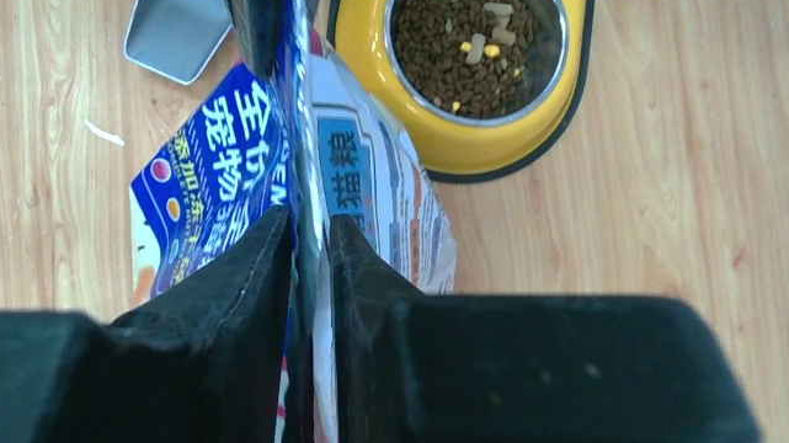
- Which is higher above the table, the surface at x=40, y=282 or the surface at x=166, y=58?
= surface at x=166, y=58
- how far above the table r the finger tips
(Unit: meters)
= 0.258
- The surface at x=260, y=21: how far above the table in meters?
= 0.287
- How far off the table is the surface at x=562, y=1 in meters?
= 0.046
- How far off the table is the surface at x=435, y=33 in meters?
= 0.023
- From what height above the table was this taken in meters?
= 0.408
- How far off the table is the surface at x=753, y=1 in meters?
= 0.000
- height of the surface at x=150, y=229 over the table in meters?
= 0.131
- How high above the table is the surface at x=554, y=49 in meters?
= 0.039
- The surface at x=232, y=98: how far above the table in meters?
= 0.213
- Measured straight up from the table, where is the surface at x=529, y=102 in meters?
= 0.037
